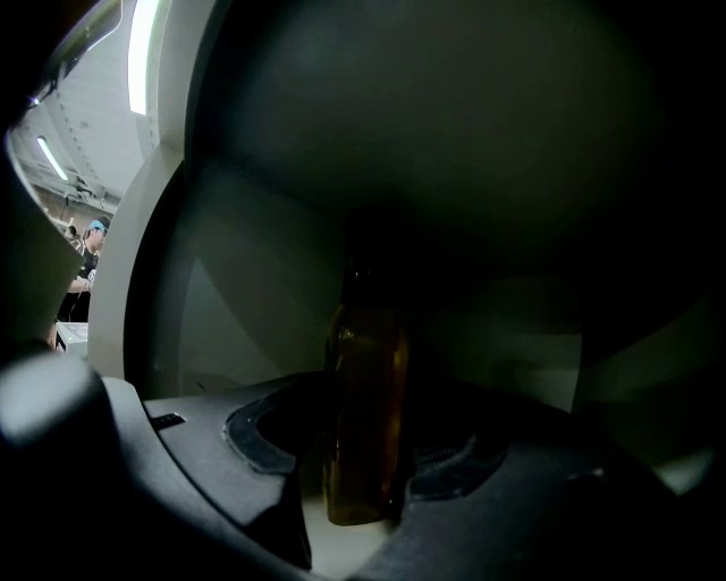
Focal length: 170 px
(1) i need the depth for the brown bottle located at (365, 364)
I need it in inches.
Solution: 3.3
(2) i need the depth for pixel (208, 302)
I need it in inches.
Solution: 3.5
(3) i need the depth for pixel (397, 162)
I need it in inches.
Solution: 3.6
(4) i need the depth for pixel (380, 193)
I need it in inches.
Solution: 4.7
